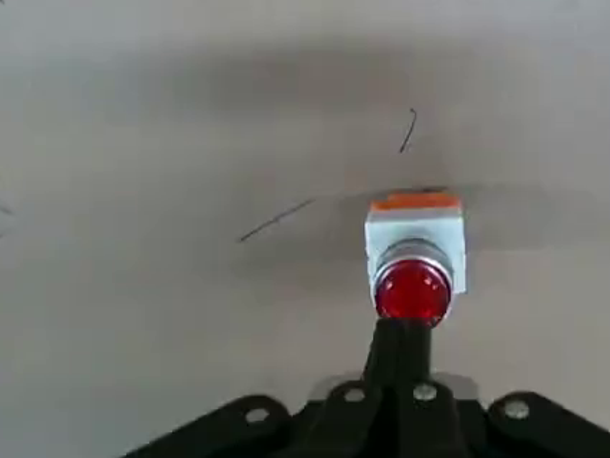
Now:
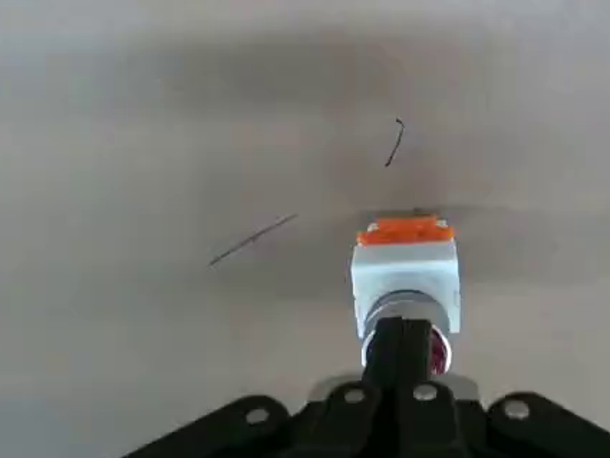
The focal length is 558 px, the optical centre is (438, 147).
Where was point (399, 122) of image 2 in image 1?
[412, 111]
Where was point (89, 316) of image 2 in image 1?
[120, 295]
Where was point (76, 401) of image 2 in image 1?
[108, 377]
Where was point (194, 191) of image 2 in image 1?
[219, 175]
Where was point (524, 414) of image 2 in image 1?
on the gripper
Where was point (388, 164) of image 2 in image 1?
[401, 147]
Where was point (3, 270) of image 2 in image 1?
[40, 252]
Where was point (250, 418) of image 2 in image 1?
on the gripper
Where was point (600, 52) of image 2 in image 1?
[599, 40]
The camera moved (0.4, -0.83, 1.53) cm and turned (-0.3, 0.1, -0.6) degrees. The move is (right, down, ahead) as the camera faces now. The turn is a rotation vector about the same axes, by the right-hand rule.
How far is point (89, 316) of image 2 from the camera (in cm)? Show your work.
Match in image 1: (120, 295)
Lens distortion: small
Without the rotation = (120, 295) rotated by (0.3, -0.1, 0.6) degrees = (118, 289)
Shift in x = 118 − 89 = 29 px
Pixels from centre = 118 − 438 = -320 px
Depth = (focal length × move right − pixels from centre × move ahead) / shift = (558 × 0.4 − (-320) × 1.53) / 29 = (223.2 − (-489.6)) / 29 = 712.8 / 29 = 24.6 cm
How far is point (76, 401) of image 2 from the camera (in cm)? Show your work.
Match in image 1: (108, 377)
Lens distortion: small
Without the rotation = (108, 377) rotated by (0.3, -0.1, 0.6) degrees = (105, 370)
Shift in y = 370 − 401 = -31 px
Pixels from centre = 370 − 147 = 223 px
Depth = (focal length × move down − pixels from centre × move ahead) / shift = (558 × (-0.83) − 223 × 1.53) / (-31) = (-463.14 − 341.19) / (-31) = -804.33 / (-31) = 25.9 cm
